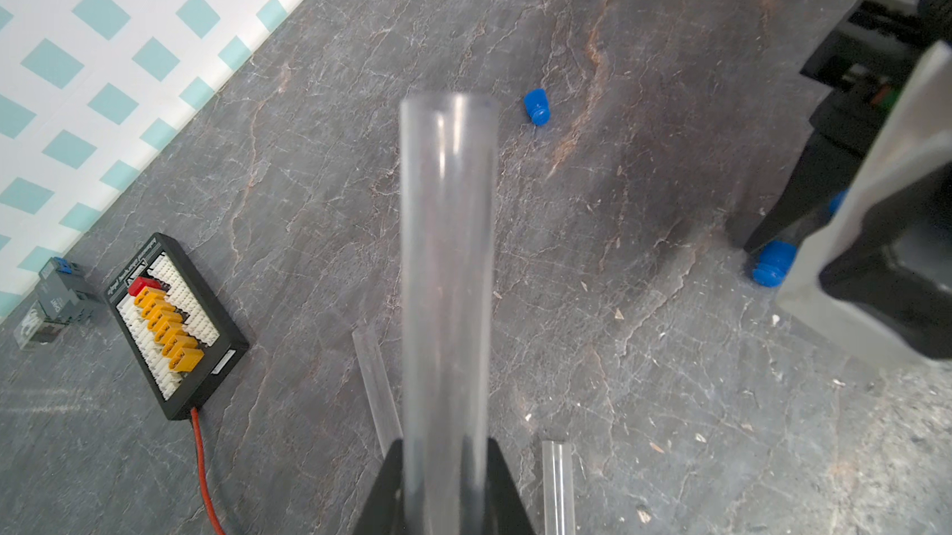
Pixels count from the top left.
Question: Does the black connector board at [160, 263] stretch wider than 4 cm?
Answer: Yep.

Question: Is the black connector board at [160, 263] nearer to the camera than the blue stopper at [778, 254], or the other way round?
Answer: The blue stopper.

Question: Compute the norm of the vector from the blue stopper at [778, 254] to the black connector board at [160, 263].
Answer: 17 in.

